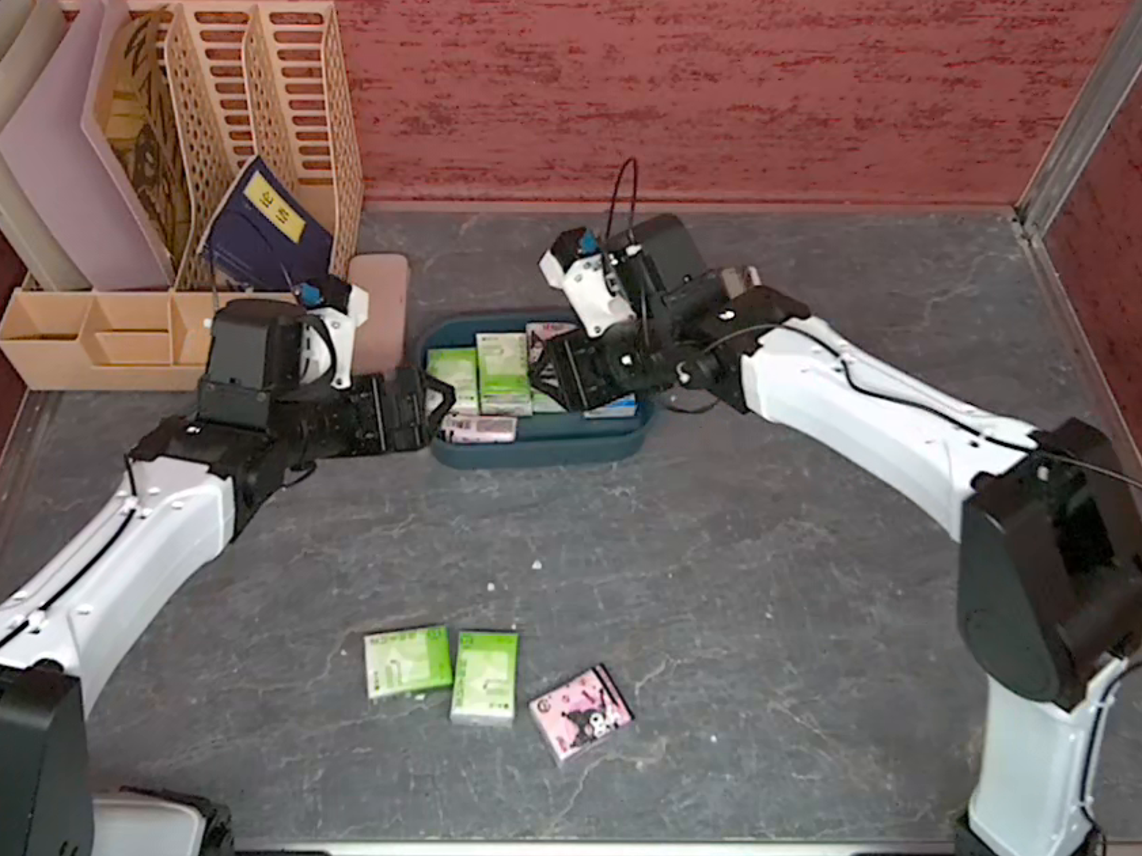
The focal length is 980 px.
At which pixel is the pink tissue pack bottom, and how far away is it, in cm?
(592, 704), 82.8 cm
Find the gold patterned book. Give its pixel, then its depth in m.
(135, 122), 1.018 m
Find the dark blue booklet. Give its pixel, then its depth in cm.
(261, 231), 106.8 cm
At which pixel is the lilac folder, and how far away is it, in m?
(48, 141), 0.920 m
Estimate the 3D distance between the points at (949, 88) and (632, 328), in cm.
59.7
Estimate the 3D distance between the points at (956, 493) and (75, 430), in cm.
87.1
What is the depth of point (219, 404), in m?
0.680
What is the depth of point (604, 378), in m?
0.809
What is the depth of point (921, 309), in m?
1.140
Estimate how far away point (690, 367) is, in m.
0.672
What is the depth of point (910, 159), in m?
1.219
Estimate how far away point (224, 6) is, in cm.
104.3
